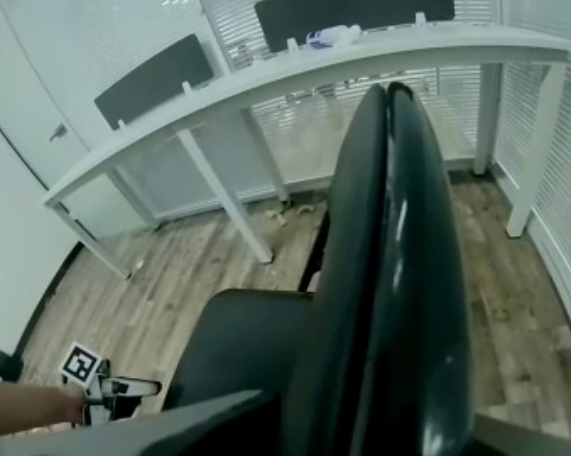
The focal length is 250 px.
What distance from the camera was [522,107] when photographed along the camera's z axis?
2.532ft

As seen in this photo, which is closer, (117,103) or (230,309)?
(230,309)

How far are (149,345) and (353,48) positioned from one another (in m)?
1.444

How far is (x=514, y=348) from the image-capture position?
20.67 inches

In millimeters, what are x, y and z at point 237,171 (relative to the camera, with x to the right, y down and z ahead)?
(-300, -352, 1604)

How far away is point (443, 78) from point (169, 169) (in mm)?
1662

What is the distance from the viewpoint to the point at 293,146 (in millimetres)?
1428

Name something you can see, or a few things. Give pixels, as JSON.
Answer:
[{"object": "backrest", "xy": [372, 257]}]

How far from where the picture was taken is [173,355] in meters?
1.034

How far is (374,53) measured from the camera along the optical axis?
0.542 m

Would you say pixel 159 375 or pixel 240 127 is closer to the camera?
pixel 159 375

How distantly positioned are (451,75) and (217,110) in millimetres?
1040

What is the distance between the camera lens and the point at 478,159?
112.0 centimetres

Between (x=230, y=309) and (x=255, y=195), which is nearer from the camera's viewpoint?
(x=230, y=309)

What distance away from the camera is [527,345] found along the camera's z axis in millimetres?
510

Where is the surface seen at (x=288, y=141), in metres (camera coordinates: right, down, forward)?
(0.007, -0.482, 1.411)

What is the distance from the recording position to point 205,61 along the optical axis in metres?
1.152

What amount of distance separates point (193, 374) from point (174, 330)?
30.77 inches
